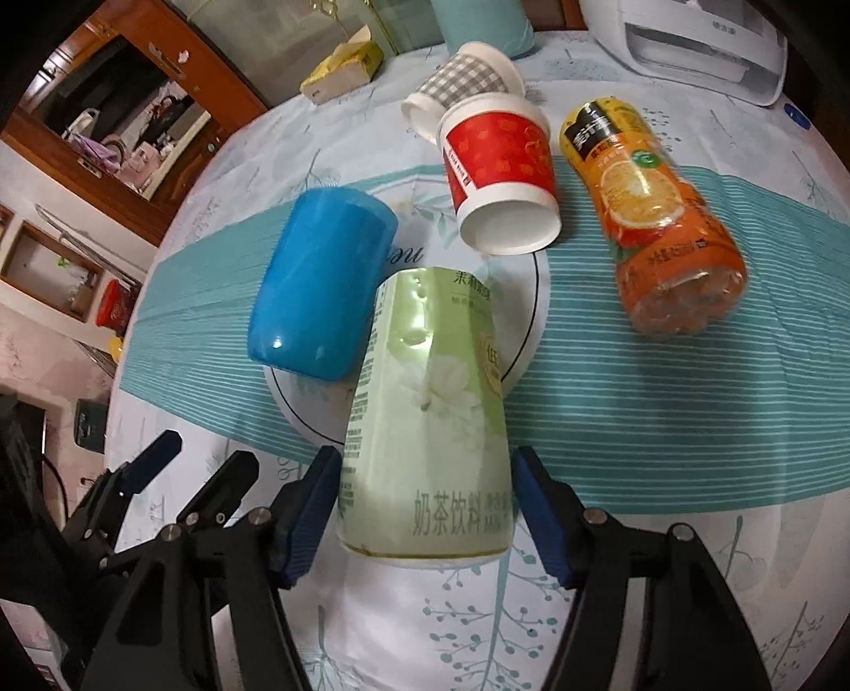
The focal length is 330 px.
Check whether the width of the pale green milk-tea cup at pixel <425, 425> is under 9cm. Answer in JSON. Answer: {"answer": true}
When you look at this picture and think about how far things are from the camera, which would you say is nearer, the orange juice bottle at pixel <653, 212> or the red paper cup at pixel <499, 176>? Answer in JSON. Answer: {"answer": "orange juice bottle"}
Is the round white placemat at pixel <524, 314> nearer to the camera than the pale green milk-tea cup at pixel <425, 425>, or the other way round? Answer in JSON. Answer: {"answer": "pale green milk-tea cup"}
